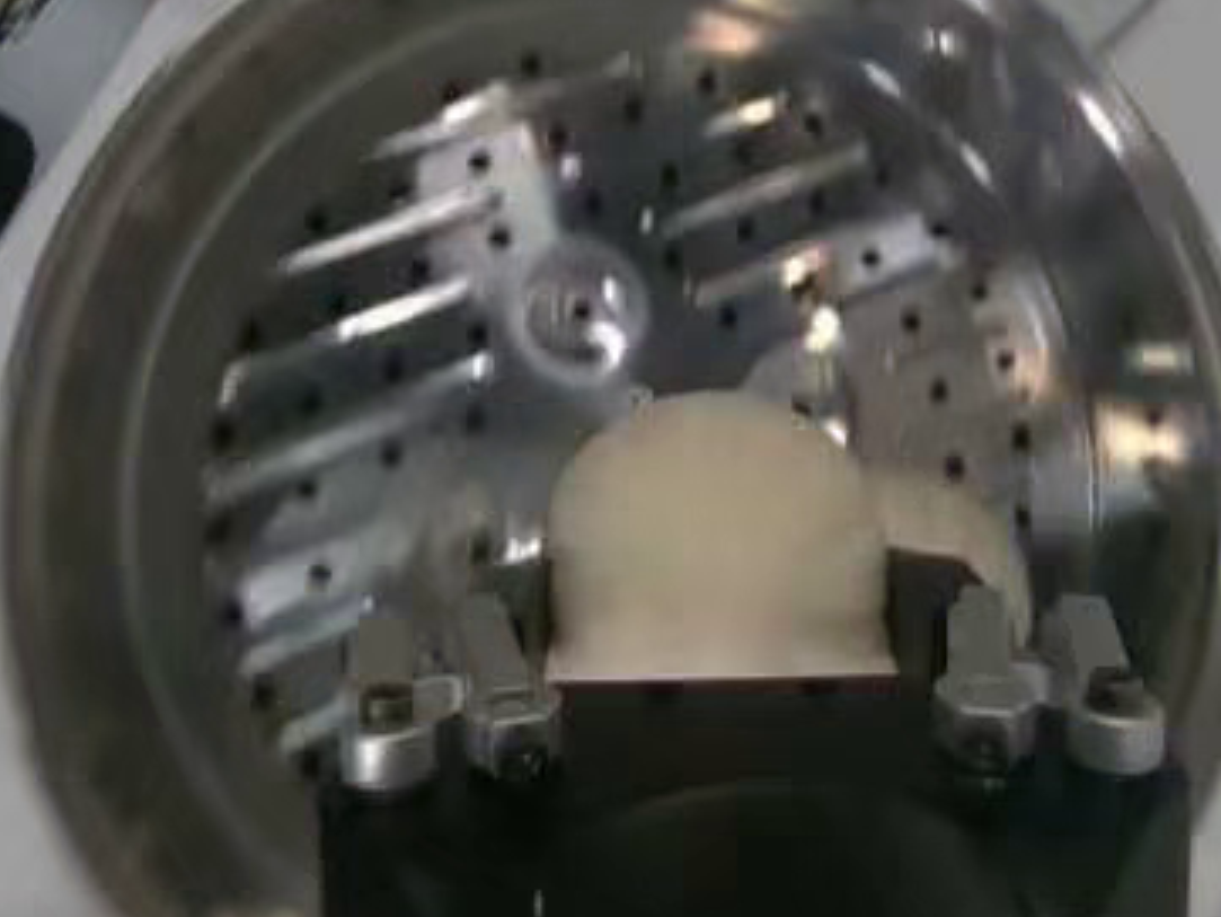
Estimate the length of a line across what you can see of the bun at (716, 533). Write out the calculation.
Physical size ≈ 6.8 cm
Edge pixels: (550, 537), (881, 531)
Size in the image = √((881 − 550)² + (537 − 531)²) = 331 px
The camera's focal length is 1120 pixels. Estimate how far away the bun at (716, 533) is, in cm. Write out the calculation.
Distance from the camera = focal length × physical size ÷ size in the image = 1120 × 6.8 ÷ 331 = 23.0 cm
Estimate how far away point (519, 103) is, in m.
0.337
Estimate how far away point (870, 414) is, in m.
0.346
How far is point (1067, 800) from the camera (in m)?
0.146
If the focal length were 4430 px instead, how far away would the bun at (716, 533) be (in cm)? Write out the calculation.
Distance from the camera = focal length × physical size ÷ size in the image = 4430 × 6.8 ÷ 331 = 91.0 cm
